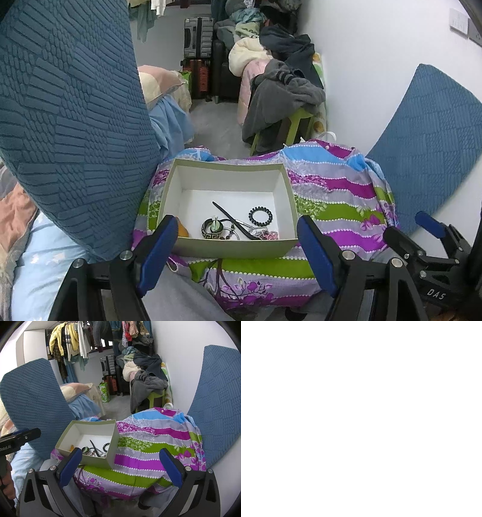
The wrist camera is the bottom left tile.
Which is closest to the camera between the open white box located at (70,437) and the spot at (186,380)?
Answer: the open white box located at (70,437)
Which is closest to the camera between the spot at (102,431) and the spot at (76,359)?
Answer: the spot at (102,431)
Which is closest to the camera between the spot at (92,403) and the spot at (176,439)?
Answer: the spot at (176,439)
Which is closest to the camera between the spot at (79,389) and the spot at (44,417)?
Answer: the spot at (44,417)
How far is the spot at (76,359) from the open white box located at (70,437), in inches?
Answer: 73.7in
